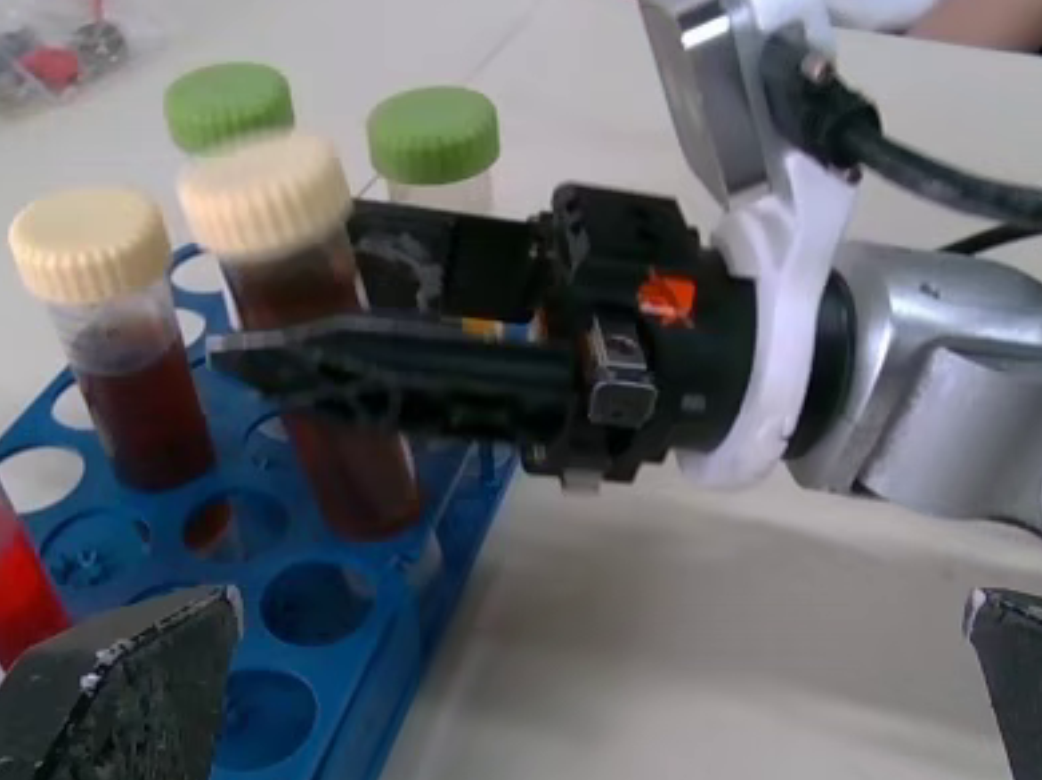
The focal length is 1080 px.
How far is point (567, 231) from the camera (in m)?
0.239
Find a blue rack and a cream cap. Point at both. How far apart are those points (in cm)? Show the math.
Blue rack: pixel (348, 621), depth ≈ 26.6 cm
Cream cap: pixel (86, 247), depth ≈ 23.5 cm
Difference in the image plane ≈ 10.0 cm
Depth difference = 26.6 - 23.5 = 3.1 cm
Total distance = √(difference in the image plane² + depth difference²) = √(10.0² + 3.1²) = 10.5 cm
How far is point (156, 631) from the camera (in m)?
0.083
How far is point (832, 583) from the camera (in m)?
0.321
